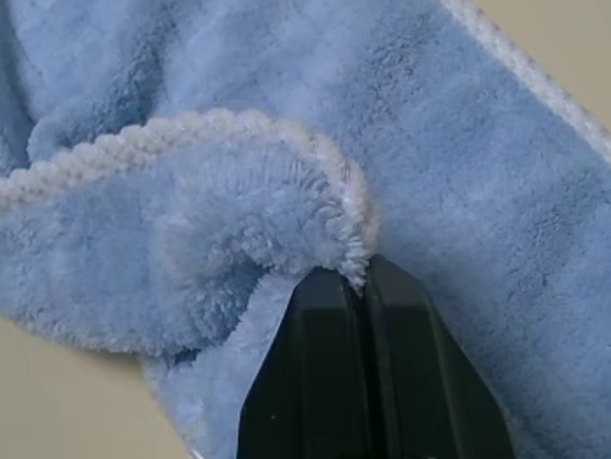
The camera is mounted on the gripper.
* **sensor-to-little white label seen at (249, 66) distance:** not in frame
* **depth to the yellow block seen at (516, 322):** not found
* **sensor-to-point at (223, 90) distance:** 19.6 cm
